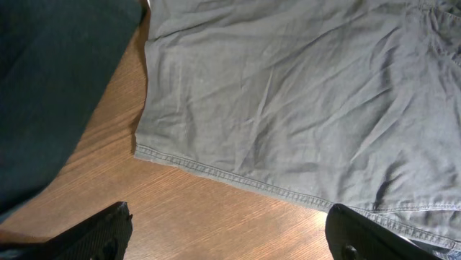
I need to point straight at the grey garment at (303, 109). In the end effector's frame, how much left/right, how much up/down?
Right by 9.4 cm, then down by 2.9 cm.
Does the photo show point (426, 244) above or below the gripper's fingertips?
Below.
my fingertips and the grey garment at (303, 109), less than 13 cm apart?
No.
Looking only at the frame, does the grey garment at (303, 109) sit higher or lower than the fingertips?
Higher.
